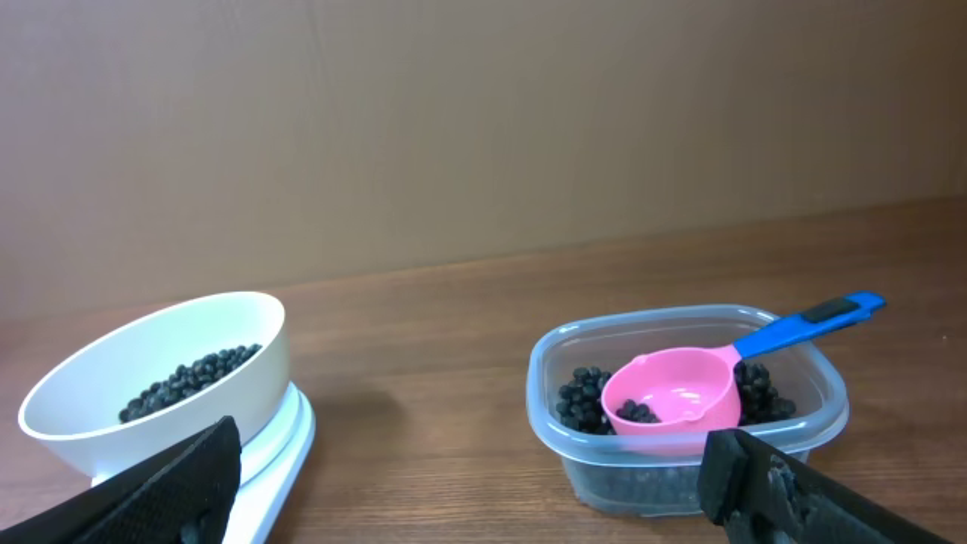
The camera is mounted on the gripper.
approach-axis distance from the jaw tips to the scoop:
166 millimeters
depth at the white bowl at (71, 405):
339 millimeters
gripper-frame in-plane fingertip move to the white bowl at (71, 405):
left 285 millimeters / down 155 millimeters
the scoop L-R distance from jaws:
right 116 millimeters
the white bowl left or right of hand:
left
